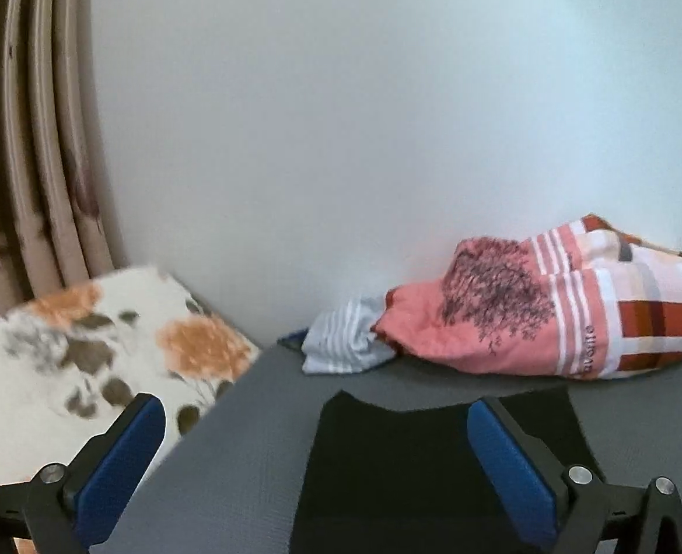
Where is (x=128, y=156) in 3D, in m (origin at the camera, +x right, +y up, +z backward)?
(-0.492, 0.289, -0.699)

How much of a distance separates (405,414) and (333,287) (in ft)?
1.013

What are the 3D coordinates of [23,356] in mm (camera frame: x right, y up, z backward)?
(-429, -104, -334)

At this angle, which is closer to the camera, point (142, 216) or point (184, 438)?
point (184, 438)

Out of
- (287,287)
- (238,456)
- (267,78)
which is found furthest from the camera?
(287,287)

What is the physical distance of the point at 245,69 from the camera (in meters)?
0.577

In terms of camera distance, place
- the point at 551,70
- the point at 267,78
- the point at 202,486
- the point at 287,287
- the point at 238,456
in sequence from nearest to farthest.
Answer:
the point at 202,486, the point at 238,456, the point at 551,70, the point at 267,78, the point at 287,287

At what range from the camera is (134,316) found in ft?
1.758

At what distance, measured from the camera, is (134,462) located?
80mm

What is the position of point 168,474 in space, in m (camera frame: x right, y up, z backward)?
(-0.204, -0.238, -0.347)

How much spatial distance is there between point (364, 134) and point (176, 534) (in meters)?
0.620

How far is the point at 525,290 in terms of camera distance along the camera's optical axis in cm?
45.2

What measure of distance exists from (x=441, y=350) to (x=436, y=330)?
1.43 inches

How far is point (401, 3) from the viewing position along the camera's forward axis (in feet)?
1.563

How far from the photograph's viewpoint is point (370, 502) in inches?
11.42

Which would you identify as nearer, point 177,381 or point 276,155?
point 177,381

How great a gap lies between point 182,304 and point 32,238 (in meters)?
0.368

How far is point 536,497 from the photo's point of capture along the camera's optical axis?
0.066m

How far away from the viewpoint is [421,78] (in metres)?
0.515

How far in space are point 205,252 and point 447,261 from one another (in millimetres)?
482

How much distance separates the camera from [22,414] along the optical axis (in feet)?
0.929

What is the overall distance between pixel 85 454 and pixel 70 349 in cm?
46.6

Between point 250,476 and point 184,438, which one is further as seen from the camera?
point 184,438
